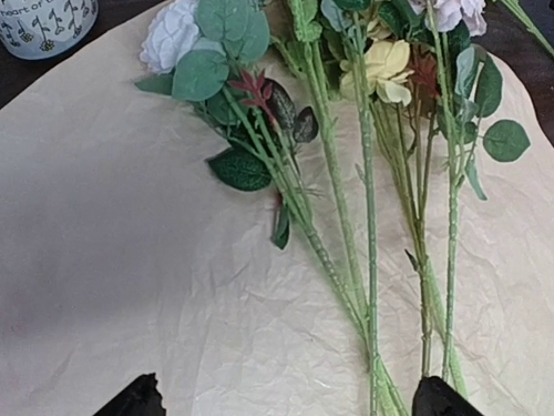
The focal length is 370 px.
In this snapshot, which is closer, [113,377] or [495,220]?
[113,377]

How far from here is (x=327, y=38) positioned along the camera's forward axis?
261 millimetres

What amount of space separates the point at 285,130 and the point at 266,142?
15 millimetres

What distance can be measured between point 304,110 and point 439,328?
18.8 centimetres

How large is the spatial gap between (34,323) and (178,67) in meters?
0.186

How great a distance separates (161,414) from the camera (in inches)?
3.76

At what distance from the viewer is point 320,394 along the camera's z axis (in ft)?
0.731

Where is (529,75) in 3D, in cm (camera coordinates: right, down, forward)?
(31.2, -16.4, 37.0)

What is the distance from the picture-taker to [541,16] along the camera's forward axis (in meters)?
0.431

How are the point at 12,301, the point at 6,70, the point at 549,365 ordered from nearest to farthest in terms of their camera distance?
the point at 12,301, the point at 6,70, the point at 549,365

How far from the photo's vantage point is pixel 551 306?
0.944ft

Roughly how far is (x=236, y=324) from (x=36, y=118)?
0.202 m

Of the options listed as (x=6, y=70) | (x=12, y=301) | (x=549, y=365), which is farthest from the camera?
(x=549, y=365)

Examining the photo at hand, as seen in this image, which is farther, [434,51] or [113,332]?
[434,51]

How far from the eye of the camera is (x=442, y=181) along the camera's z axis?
28.3 cm

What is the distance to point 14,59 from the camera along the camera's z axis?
0.234 m

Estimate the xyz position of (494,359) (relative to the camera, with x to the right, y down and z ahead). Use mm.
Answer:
(182, 128, 258)

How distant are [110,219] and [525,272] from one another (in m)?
0.346

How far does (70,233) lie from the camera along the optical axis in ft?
0.704

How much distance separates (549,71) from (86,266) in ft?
1.845

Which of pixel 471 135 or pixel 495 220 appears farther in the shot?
pixel 495 220

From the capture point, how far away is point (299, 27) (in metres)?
0.246

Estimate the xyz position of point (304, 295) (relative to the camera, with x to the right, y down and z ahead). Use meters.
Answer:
(0.018, 0.057, 0.239)
